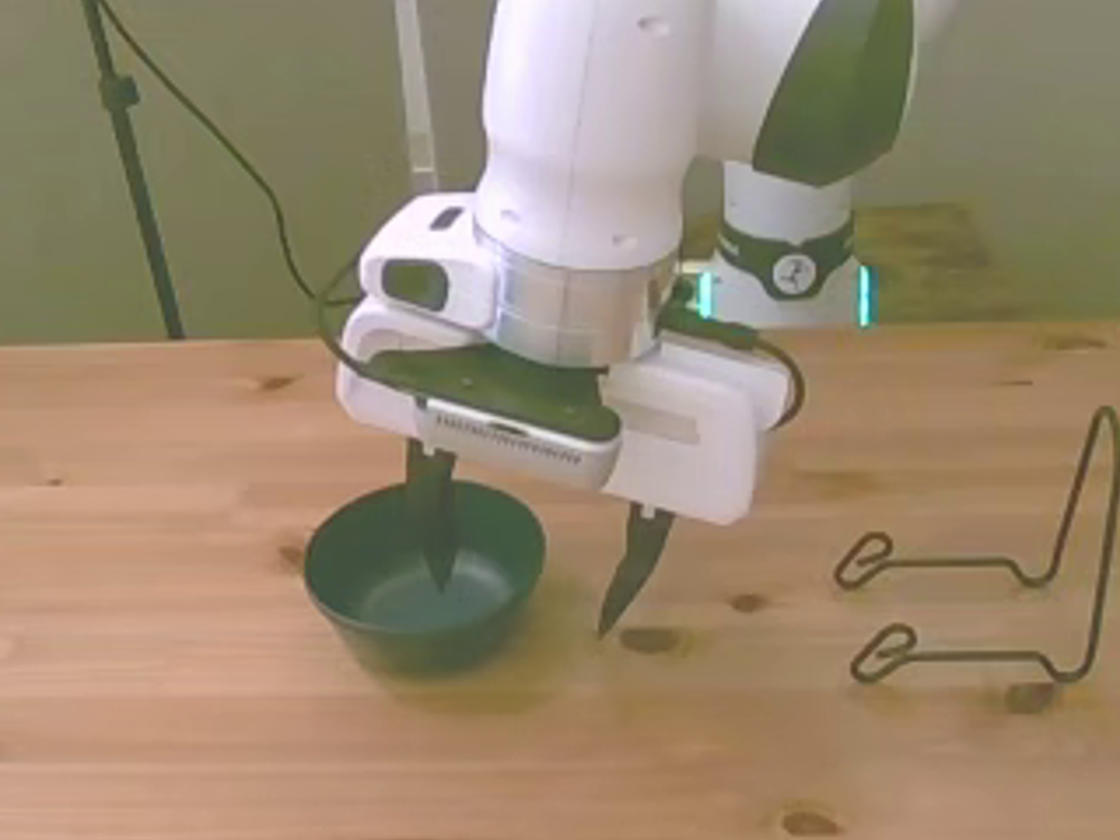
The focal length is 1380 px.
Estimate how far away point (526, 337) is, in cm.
56.2
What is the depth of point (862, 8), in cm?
56.3
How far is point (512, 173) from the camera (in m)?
0.532
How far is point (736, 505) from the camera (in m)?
0.608
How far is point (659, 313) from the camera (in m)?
0.579
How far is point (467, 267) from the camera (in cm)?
56.0
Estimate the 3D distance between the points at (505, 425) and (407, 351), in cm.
5.5
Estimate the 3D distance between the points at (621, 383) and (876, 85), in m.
0.162
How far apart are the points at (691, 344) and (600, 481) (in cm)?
7.9
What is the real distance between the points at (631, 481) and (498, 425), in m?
0.065
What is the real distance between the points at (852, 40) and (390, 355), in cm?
23.9
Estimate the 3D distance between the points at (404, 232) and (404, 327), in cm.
4.1
